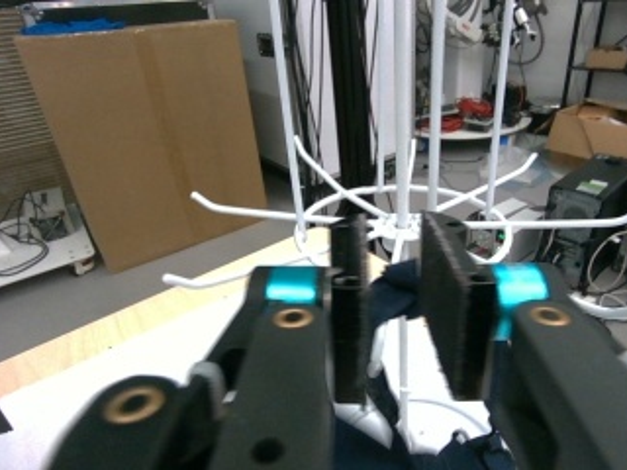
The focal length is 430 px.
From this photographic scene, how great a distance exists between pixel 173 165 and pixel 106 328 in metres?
1.411

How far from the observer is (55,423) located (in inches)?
15.15

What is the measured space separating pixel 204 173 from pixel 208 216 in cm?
20.6

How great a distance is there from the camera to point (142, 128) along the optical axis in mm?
1710

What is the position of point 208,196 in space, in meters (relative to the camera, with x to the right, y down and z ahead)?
(-0.467, -0.173, 1.970)

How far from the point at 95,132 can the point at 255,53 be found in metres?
0.969

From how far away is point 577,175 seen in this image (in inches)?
54.81

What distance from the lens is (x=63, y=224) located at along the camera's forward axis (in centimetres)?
200.3

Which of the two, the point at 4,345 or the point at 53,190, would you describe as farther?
the point at 53,190

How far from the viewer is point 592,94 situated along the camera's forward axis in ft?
9.084

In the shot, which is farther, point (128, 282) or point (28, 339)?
point (128, 282)

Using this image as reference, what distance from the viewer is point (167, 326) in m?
0.484

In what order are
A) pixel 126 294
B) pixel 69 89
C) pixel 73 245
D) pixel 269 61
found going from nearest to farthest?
pixel 69 89 → pixel 126 294 → pixel 73 245 → pixel 269 61

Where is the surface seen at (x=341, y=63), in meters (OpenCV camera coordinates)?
(0.062, -0.363, 0.896)

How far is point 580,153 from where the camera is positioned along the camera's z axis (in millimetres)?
2281

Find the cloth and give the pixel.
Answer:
[390,294]

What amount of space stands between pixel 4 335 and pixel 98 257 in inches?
19.58

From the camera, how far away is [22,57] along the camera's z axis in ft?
4.731
